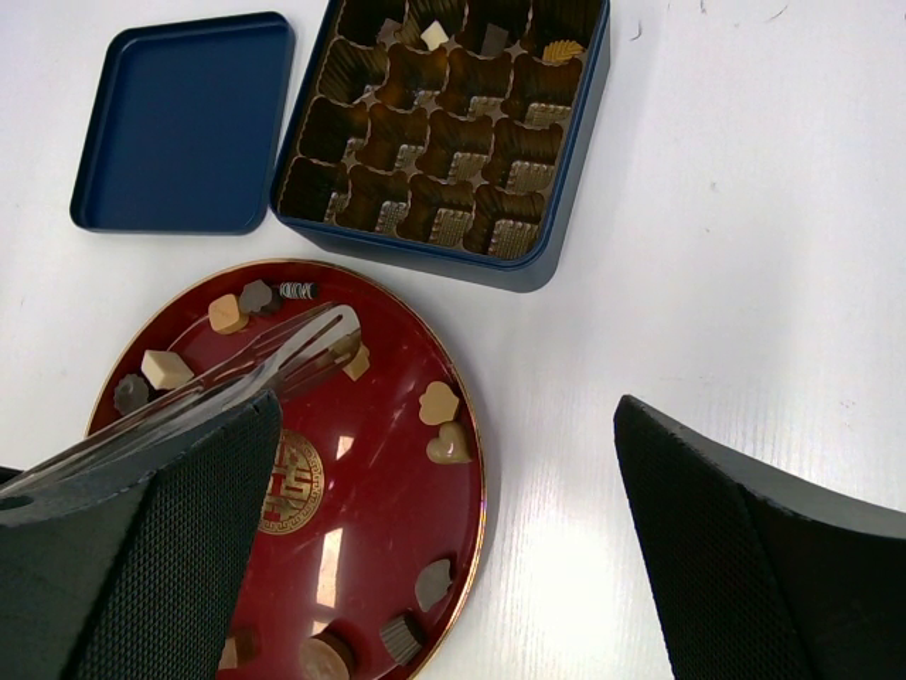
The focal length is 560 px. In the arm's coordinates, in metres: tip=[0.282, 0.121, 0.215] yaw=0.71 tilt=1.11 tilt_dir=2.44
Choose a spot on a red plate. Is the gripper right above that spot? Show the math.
Red plate: at (341, 556)
Where the gripper would land: (545, 435)
Offset right in the image ~ -0.133 m
Offset up in the image ~ -0.077 m
Image right, in the arm's axes = (cos(yaw), sin(yaw)) = (cos(0.71), sin(0.71)) = (0.758, 0.652)
Image up, in the arm's axes = (-sin(yaw), cos(yaw)) = (-0.652, 0.758)
Move = offset right * image right + offset up * image up = -0.133 * (0.758, 0.652) + (-0.077) * (-0.652, 0.758) = (-0.051, -0.145) m
Goal = tip + move = (0.282, 0.121) + (-0.051, -0.145) = (0.231, -0.024) m
Distance to move = sqrt((-0.051)**2 + (-0.145)**2) = 0.154 m
Lined up (within 0.02 m)? 0.154 >= 0.02, so no
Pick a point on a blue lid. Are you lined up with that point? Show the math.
Blue lid: at (184, 128)
Where the gripper would land: (545, 435)
Offset right in the image ~ -0.293 m
Offset up in the image ~ 0.253 m
Image right, in the arm's axes = (cos(yaw), sin(yaw)) = (cos(0.71), sin(0.71)) = (0.758, 0.652)
Image up, in the arm's axes = (-sin(yaw), cos(yaw)) = (-0.652, 0.758)
Move = offset right * image right + offset up * image up = -0.293 * (0.758, 0.652) + 0.253 * (-0.652, 0.758) = (-0.387, 0.001) m
Goal = tip + move = (0.282, 0.121) + (-0.387, 0.001) = (-0.105, 0.122) m
Distance to move = sqrt((-0.387)**2 + 0.001**2) = 0.387 m
Lined up (within 0.02 m)? 0.387 >= 0.02, so no
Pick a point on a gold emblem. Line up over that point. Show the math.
Gold emblem: at (297, 475)
Where the gripper would land: (545, 435)
Offset right in the image ~ -0.168 m
Offset up in the image ~ -0.026 m
Image right, in the arm's axes = (cos(yaw), sin(yaw)) = (cos(0.71), sin(0.71)) = (0.758, 0.652)
Image up, in the arm's axes = (-sin(yaw), cos(yaw)) = (-0.652, 0.758)
Move = offset right * image right + offset up * image up = -0.168 * (0.758, 0.652) + (-0.026) * (-0.652, 0.758) = (-0.110, -0.129) m
Goal = tip + move = (0.282, 0.121) + (-0.110, -0.129) = (0.172, -0.008) m
Distance to move = sqrt((-0.110)**2 + (-0.129)**2) = 0.170 m
Lined up before the move (within 0.02 m)? 0.170 >= 0.02, so no
